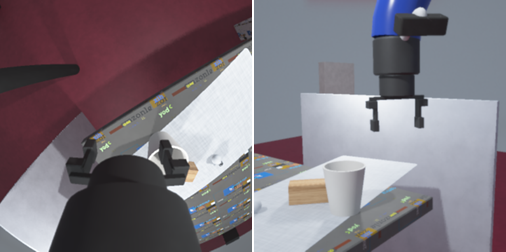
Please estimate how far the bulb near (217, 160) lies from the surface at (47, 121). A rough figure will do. Looks like 1.37 m.
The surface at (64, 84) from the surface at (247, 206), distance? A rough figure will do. 1.46 m or so.
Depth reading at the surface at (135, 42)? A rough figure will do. About 1.00 m.
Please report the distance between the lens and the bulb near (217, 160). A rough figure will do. About 0.32 m from the camera.
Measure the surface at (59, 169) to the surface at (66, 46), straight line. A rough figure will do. Just about 0.94 m.
